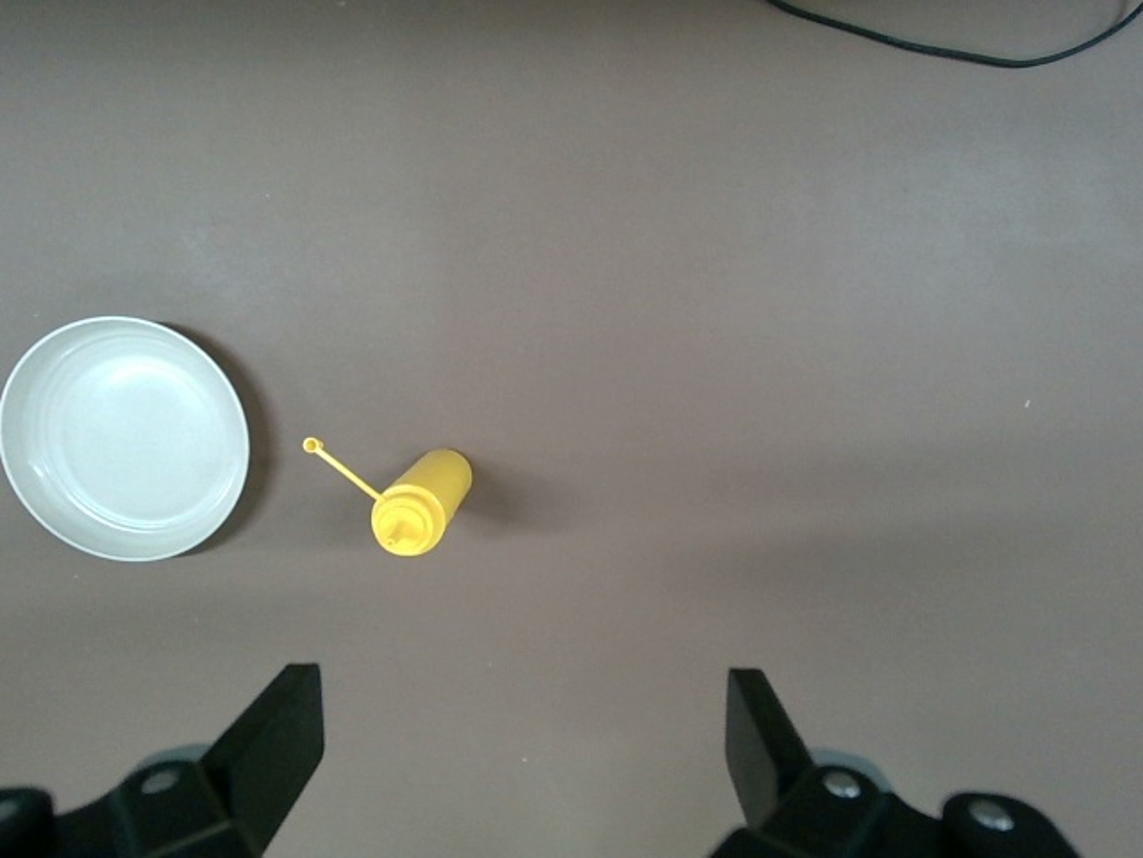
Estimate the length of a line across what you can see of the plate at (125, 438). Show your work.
Real size ≈ 20.1 cm
Edge pixels: (125, 317), (125, 560)
Size in the image = 560 - 317 = 243 px
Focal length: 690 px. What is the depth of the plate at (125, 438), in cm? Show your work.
Distance from the camera = focal length × real size / size in the image = 690 × 20.1 / 243 = 57.1 cm
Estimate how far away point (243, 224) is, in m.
0.552
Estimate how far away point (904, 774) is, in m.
0.628
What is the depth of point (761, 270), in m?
0.560
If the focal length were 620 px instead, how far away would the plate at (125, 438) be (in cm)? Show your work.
Distance from the camera = focal length × real size / size in the image = 620 × 20.1 / 243 = 51.3 cm
